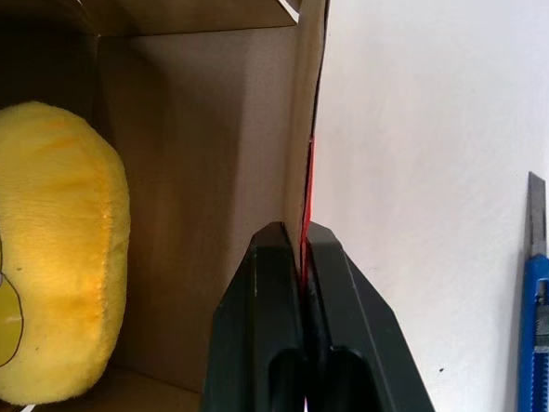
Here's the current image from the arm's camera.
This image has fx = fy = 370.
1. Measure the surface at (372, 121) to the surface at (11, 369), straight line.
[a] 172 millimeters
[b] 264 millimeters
[a]
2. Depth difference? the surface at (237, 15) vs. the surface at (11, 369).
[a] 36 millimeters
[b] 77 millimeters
[a]
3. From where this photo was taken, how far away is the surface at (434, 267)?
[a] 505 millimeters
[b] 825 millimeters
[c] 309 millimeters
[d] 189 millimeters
[d]
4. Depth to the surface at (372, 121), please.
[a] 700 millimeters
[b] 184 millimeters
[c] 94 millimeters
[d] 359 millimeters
[b]
